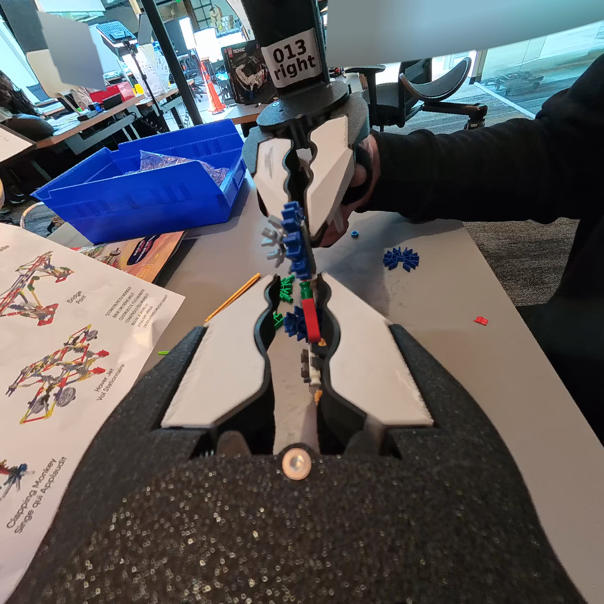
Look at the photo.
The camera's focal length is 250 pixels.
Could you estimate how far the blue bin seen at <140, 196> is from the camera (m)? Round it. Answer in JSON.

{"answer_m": 0.38}

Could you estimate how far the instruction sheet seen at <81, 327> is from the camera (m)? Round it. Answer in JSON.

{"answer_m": 0.15}

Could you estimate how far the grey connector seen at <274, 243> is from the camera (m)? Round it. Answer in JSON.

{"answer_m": 0.13}

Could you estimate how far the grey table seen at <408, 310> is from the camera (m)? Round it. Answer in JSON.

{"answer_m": 0.24}

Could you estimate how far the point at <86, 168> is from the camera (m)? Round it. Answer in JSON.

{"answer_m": 0.47}

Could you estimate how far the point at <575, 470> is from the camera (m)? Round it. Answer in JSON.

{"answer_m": 0.15}

